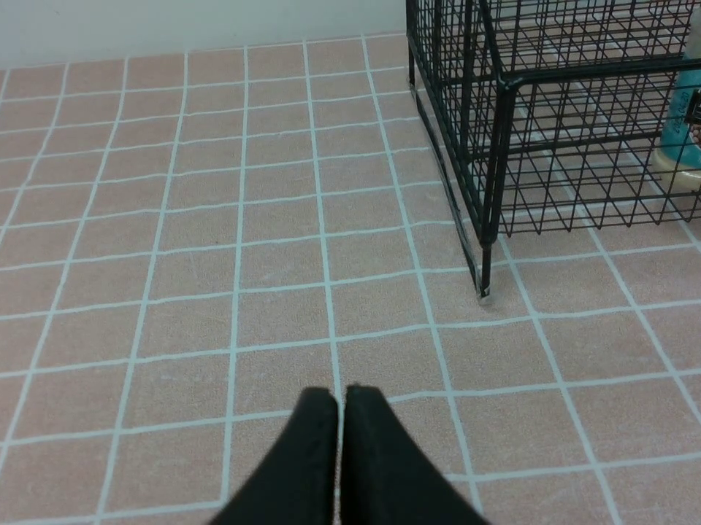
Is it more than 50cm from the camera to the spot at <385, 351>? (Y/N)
N
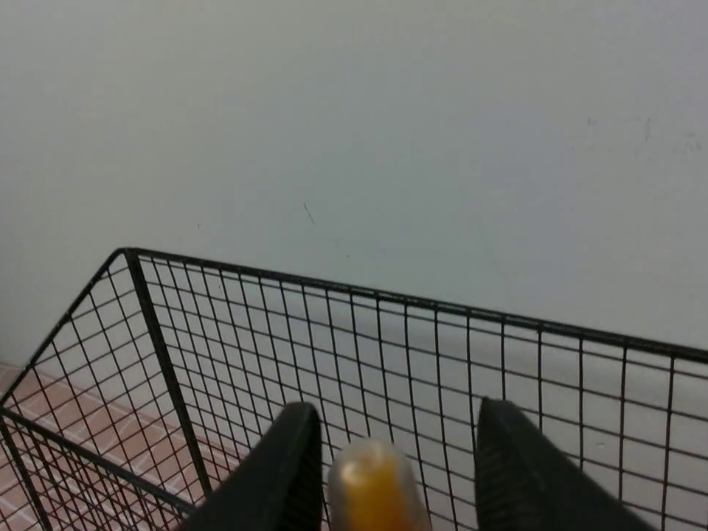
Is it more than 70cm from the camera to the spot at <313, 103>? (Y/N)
N
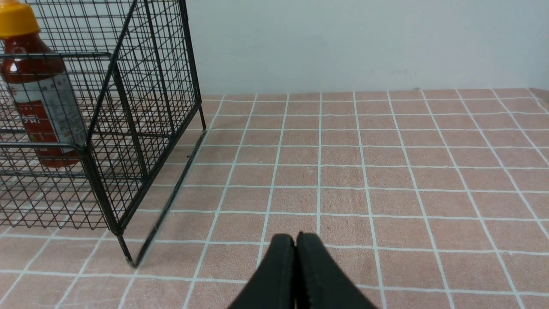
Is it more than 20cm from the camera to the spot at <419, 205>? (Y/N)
Y
